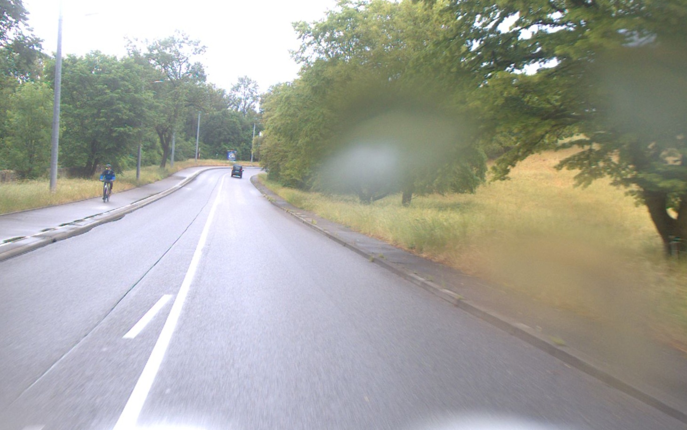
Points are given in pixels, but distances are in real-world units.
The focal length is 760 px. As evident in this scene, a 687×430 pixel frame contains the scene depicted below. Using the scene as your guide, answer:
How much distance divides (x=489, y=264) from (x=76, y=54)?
54.5 metres

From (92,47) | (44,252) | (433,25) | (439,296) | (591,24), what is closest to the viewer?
(439,296)

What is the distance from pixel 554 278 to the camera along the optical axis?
10491mm

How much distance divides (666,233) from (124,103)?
49.3m

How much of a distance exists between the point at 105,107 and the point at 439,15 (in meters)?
45.0

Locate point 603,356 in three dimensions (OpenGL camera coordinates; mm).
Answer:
(2325, -1205, -6935)

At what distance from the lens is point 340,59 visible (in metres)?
47.9

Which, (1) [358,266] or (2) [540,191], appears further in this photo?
(2) [540,191]

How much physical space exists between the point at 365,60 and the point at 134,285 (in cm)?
3618

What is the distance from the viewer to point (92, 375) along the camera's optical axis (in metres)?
6.25

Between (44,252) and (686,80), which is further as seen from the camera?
(44,252)

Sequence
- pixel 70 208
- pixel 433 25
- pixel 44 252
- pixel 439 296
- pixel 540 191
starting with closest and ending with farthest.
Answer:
pixel 439 296 → pixel 44 252 → pixel 433 25 → pixel 70 208 → pixel 540 191

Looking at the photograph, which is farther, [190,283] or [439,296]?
[190,283]

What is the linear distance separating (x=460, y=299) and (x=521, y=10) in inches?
223

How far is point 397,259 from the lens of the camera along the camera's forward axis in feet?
52.8

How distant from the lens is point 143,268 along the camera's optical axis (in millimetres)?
14071

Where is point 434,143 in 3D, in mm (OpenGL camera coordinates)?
(1937, 1459, -16291)

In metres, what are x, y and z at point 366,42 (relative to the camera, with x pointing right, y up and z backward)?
(1.37, 10.01, -46.15)

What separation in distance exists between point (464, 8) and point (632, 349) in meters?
8.65

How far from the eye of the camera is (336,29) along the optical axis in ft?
153

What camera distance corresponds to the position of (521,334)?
27.3 ft

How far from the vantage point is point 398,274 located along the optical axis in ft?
45.9

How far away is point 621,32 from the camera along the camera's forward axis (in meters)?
13.7
